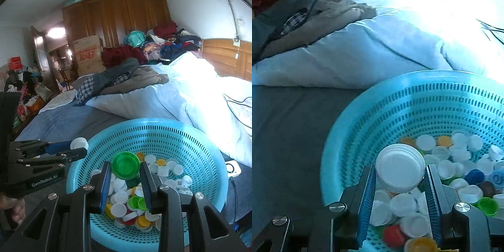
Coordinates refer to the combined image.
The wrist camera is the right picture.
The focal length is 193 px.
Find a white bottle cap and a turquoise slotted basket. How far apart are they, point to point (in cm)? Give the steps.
White bottle cap: pixel (399, 168), depth ≈ 11.2 cm
Turquoise slotted basket: pixel (428, 99), depth ≈ 35.3 cm
Offset in the image plane ≈ 9.1 cm
Depth offset = 35.3 - 11.2 = 24.1 cm
Distance = sqrt(offset in the image plane^2 + depth offset^2) = sqrt(9.1^2 + 24.1^2) = 25.8 cm
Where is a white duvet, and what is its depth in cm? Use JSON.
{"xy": [428, 42], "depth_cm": 44.7}
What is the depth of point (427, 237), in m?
0.19
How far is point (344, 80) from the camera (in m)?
0.48
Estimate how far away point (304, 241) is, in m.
0.06
